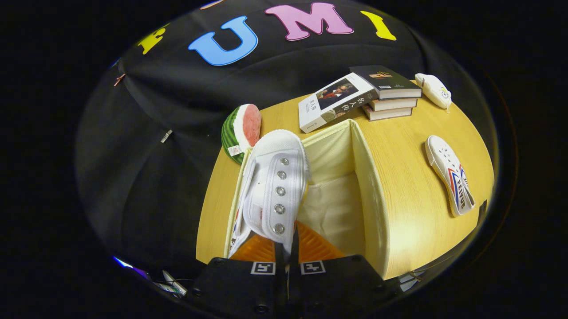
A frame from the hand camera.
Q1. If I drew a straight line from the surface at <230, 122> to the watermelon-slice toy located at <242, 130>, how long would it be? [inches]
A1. ~3.1 inches

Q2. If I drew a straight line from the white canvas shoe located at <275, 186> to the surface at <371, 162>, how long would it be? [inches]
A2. ~4.5 inches

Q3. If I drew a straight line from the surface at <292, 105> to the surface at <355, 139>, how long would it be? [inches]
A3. ~20.3 inches

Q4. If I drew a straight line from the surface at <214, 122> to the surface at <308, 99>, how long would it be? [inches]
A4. ~24.7 inches

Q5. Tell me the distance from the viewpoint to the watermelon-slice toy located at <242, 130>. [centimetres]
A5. ~46.6 centimetres

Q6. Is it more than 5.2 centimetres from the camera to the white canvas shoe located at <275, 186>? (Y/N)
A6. Y

